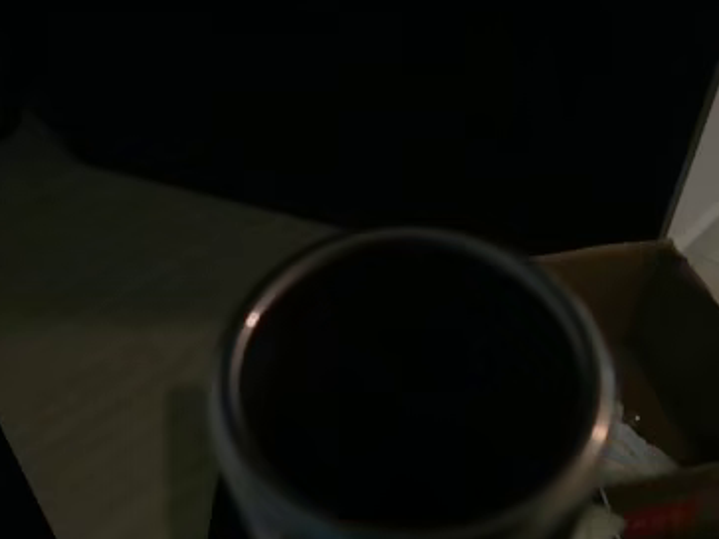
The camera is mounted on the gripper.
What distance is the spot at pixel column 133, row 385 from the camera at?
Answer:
Roughly 0.931 metres.
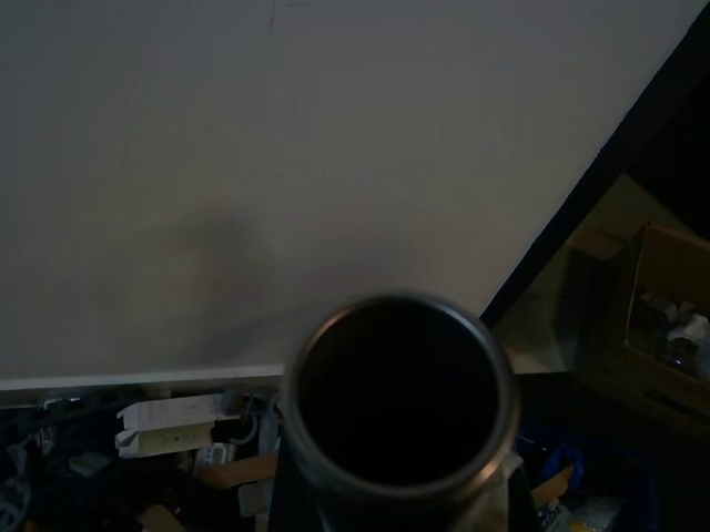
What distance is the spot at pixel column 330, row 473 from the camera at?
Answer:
Roughly 0.066 metres.
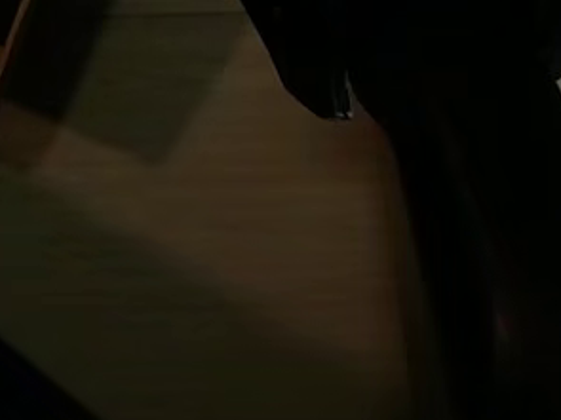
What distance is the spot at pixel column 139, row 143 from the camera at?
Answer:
Roughly 0.844 metres.
